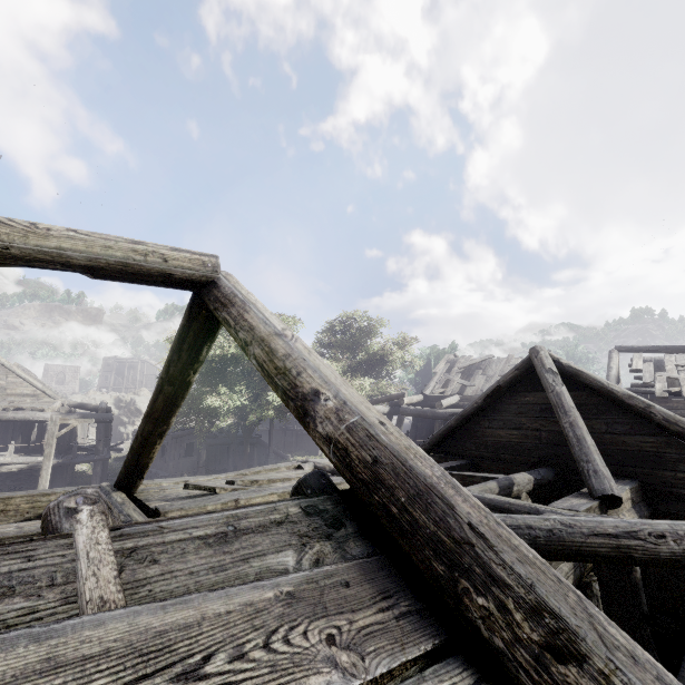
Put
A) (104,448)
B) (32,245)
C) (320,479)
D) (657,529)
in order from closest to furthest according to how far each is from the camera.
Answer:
1. (320,479)
2. (32,245)
3. (657,529)
4. (104,448)

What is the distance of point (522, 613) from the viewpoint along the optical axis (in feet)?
4.12

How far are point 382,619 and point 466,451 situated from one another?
11.1m

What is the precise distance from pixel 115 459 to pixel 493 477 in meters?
37.0

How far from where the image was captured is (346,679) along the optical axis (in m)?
1.06

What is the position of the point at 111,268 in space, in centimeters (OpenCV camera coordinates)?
(-218, -69, 334)

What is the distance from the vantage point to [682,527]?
11.8ft

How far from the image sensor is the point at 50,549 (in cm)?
120

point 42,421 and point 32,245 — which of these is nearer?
point 32,245

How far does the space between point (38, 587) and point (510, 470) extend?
11122mm

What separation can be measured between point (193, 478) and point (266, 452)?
2549 cm

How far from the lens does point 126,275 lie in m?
3.44

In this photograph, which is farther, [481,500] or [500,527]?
[481,500]

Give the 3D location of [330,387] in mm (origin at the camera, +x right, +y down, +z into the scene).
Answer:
(-81, 290, 2285)

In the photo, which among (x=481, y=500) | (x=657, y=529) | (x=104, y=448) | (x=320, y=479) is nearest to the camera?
(x=320, y=479)

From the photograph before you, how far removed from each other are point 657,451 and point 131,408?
4644cm

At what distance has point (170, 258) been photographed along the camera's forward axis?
143 inches

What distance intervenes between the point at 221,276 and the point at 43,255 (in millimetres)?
1505

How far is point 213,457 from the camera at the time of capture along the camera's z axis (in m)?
28.8

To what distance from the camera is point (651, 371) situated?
16.8m

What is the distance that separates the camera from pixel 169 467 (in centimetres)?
2443

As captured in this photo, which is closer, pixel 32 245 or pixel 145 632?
pixel 145 632

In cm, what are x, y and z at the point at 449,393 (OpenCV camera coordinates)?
(638, 311, 2145)
